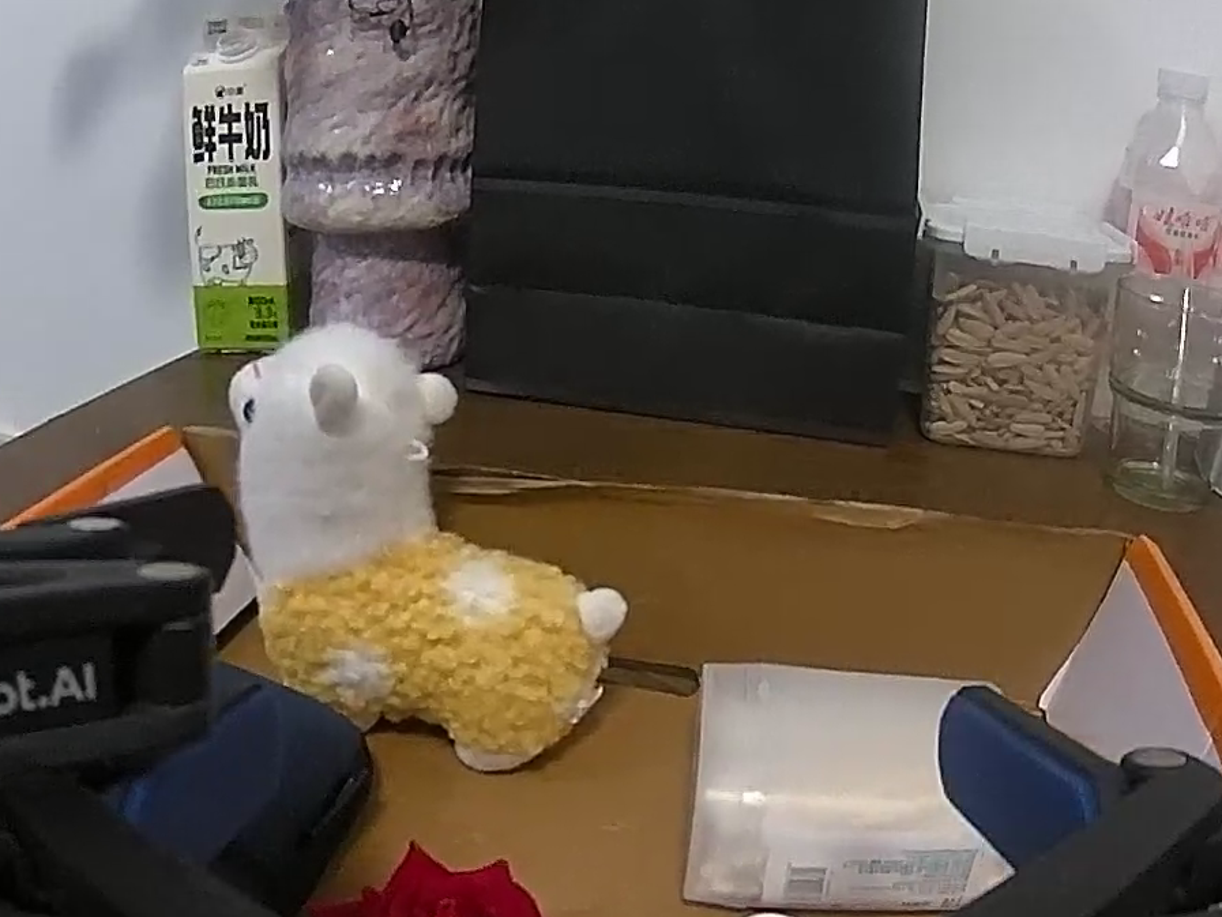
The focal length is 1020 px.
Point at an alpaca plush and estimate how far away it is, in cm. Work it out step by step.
Pixel: (409, 601)
Opposite edges: (238, 373), (541, 755)
Size in the image = sqrt((541 - 238)**2 + (755 - 373)**2) = 488 px
Physical size ~ 14.0 cm
Distance = focal length * physical size / size in the image = 1020 * 14.0 / 488 = 29.3 cm
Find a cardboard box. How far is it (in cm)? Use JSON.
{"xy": [1179, 615], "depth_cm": 23.9}
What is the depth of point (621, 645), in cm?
33.1
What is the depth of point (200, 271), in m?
0.659
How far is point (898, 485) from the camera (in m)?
0.499
